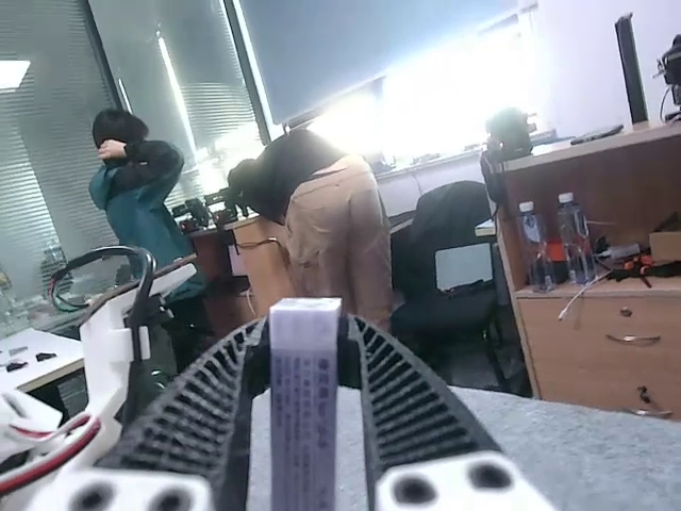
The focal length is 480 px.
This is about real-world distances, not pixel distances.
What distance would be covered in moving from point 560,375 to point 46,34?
270.6 cm

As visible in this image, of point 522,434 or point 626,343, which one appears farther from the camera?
point 626,343

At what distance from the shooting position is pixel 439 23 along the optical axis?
2.205 meters

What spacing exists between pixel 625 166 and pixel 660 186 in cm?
8.7

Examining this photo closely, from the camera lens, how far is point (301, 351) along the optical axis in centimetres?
12.1

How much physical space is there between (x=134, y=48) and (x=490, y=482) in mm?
3119

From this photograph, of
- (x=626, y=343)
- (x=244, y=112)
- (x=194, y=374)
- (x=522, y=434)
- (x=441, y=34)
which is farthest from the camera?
(x=244, y=112)

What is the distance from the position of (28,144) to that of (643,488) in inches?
105.87

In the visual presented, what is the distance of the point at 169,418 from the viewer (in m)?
0.092

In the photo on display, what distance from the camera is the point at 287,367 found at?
0.398ft

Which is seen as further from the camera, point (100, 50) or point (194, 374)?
point (100, 50)

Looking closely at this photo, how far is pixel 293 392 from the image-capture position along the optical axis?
0.122 m

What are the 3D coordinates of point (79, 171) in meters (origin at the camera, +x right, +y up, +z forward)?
(-1.296, 0.398, 2.467)

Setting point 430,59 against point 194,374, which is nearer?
point 194,374

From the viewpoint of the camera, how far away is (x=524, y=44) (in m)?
2.074

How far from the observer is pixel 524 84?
211.7cm

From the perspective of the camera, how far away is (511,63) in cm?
212.5

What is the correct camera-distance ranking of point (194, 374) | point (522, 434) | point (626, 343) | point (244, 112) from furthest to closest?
point (244, 112) → point (626, 343) → point (522, 434) → point (194, 374)

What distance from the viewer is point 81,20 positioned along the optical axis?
8.314 ft

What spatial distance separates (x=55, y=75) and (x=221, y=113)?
3.006ft

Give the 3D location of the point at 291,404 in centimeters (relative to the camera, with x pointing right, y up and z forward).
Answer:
(-1.1, -3.9, 12.2)

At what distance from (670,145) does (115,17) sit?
8.916ft

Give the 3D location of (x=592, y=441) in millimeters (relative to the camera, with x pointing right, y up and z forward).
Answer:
(229, -169, 430)
